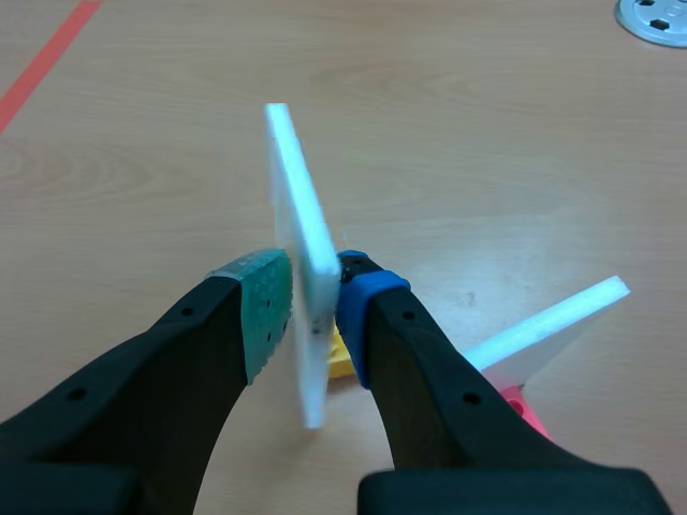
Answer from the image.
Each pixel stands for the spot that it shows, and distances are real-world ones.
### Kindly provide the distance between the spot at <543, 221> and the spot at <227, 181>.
18 cm

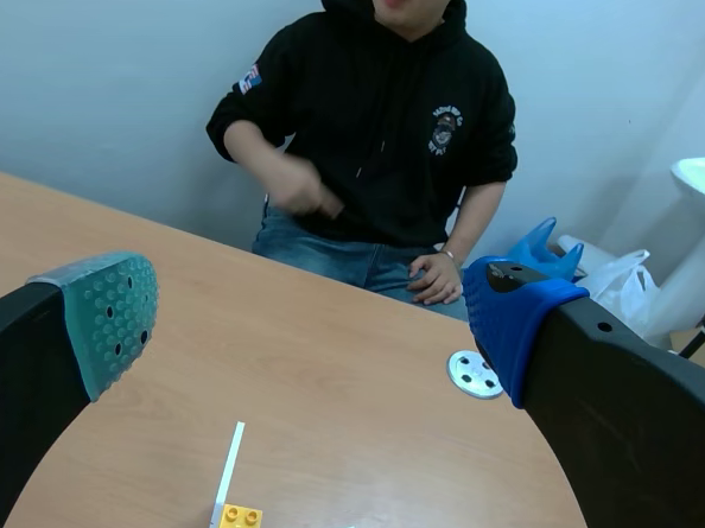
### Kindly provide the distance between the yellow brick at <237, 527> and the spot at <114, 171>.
95 cm

